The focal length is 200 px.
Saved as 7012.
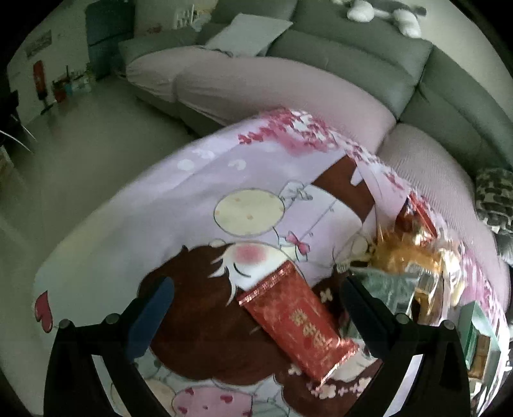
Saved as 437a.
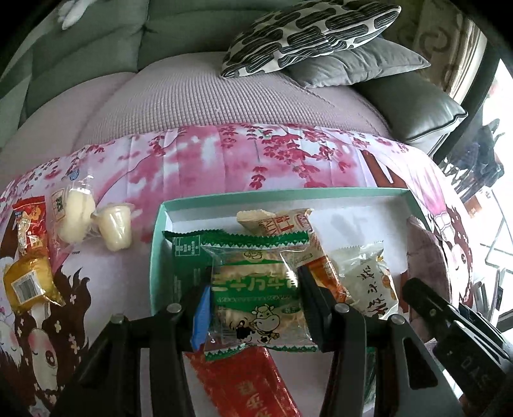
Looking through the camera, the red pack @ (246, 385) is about 4 inches away.
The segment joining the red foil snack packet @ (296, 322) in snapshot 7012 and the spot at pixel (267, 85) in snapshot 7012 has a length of 23 inches.
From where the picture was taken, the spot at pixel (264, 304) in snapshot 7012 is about 6 inches away.
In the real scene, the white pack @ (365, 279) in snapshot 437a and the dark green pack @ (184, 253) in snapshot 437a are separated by 6 inches, point to point.
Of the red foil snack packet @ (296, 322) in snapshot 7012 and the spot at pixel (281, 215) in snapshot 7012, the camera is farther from the spot at pixel (281, 215) in snapshot 7012.
